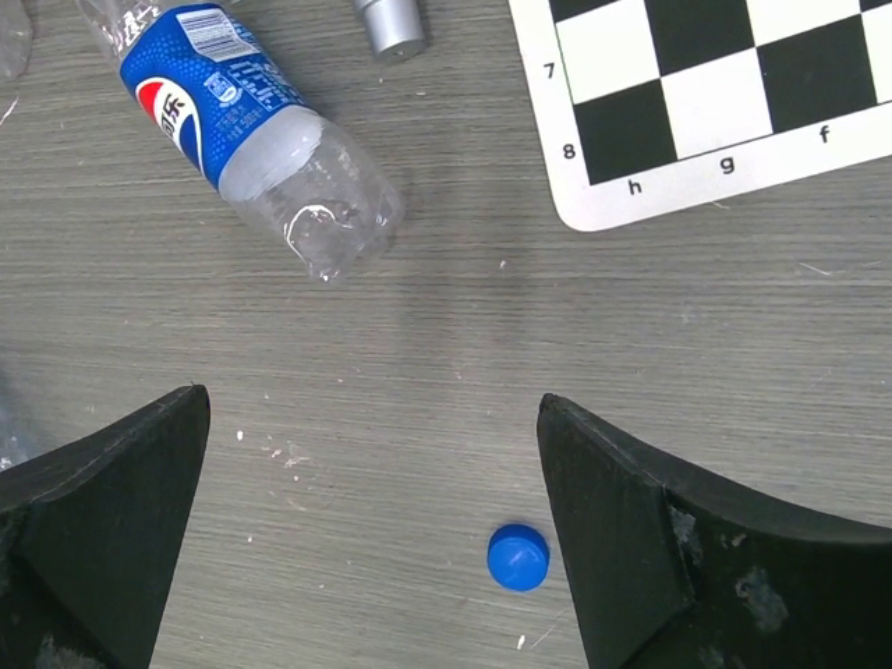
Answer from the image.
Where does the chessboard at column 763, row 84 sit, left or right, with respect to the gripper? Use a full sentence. Horizontally, the chessboard at column 763, row 84 is offset from the gripper to the right.
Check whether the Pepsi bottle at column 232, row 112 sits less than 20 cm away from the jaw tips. Yep
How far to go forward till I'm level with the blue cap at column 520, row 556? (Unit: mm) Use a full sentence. The along-axis distance from the fingertips to the blue cap at column 520, row 556 works out to 21 mm.
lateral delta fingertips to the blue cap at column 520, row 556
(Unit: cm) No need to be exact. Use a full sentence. Taken left-right from the claw, the blue cap at column 520, row 556 is located 7 cm to the right.
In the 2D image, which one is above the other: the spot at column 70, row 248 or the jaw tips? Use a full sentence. In the 2D image, the spot at column 70, row 248 is above the jaw tips.
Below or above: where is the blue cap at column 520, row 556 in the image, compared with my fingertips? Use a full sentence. In the image, the blue cap at column 520, row 556 is below the fingertips.
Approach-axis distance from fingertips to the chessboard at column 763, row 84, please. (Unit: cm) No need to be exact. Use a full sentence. The approach depth from the fingertips to the chessboard at column 763, row 84 is about 16 cm.
